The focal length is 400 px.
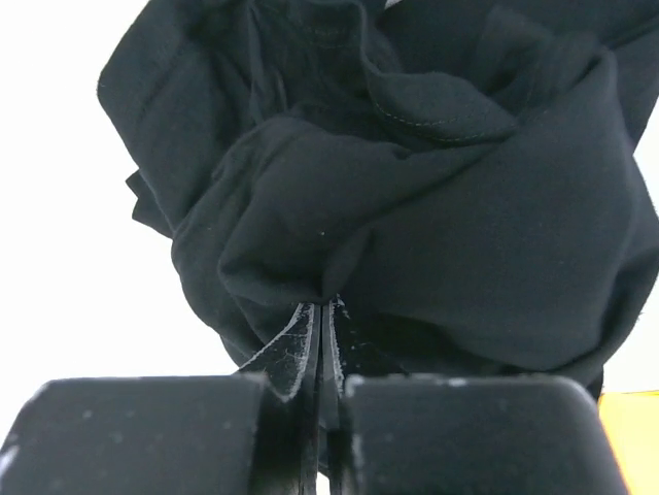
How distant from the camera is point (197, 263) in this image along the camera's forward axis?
6.09 inches

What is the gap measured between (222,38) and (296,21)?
30mm

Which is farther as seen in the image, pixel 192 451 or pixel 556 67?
pixel 556 67

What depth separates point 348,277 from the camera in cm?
14.2

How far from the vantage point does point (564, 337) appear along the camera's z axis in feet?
0.53

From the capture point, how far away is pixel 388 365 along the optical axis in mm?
84

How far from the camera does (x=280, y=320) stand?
144 mm

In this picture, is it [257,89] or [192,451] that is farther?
[257,89]

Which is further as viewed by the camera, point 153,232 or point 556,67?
point 153,232

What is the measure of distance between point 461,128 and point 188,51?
0.340 ft

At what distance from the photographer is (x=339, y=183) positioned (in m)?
0.12

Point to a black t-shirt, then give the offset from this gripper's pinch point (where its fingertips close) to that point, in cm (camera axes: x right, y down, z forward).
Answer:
(432,197), offset (3.7, -3.8, -1.5)

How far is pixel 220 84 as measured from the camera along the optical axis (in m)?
0.15

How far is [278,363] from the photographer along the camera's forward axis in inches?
3.34

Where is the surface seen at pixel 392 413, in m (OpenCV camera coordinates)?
(0.005, 0.013, 0.032)

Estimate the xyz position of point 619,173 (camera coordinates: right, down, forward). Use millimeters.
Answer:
(102, -26, 139)

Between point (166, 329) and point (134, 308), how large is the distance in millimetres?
21

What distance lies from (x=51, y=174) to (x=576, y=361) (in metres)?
0.27
